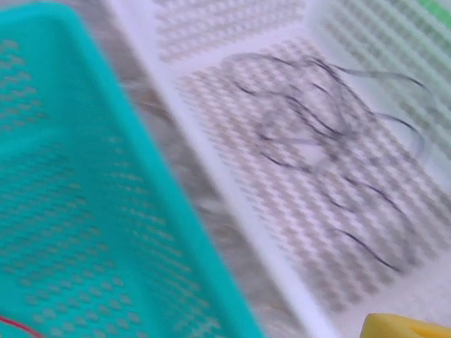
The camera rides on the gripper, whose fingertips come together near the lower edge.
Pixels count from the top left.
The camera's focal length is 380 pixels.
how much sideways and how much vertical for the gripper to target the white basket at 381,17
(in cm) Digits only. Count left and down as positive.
[-19.0, -7.2]
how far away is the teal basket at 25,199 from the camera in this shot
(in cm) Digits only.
30.9
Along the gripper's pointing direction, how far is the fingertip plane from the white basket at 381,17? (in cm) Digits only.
31.7
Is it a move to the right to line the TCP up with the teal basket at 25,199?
No
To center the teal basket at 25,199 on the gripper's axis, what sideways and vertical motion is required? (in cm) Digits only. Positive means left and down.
[12.5, 6.5]
